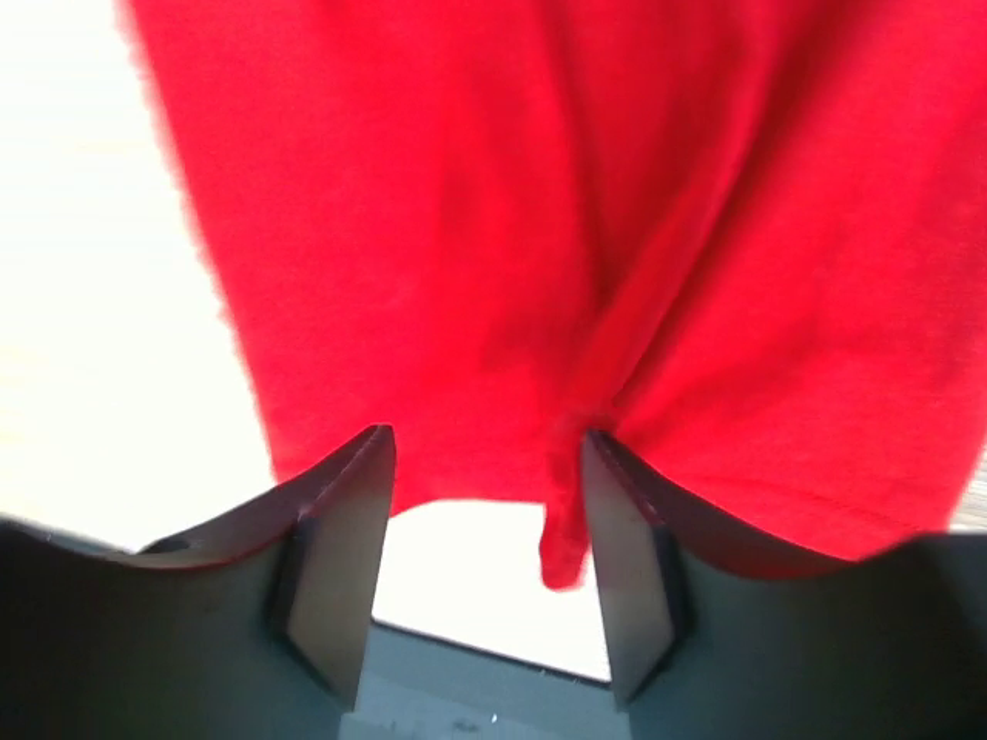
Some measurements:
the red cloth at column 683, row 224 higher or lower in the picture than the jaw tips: higher
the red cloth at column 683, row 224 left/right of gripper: right
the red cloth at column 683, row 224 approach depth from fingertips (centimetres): 4.0
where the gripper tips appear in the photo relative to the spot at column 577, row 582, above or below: above
